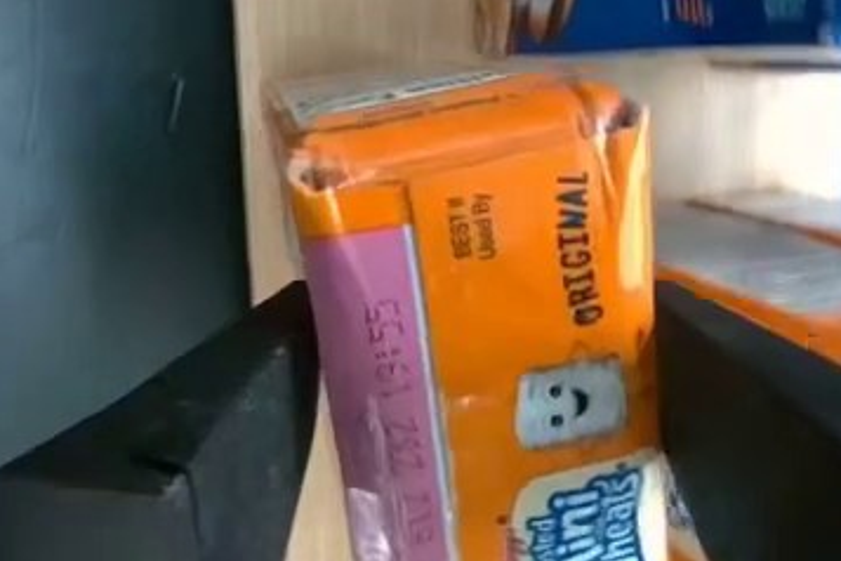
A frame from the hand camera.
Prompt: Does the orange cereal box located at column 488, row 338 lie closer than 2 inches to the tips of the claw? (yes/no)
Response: Yes

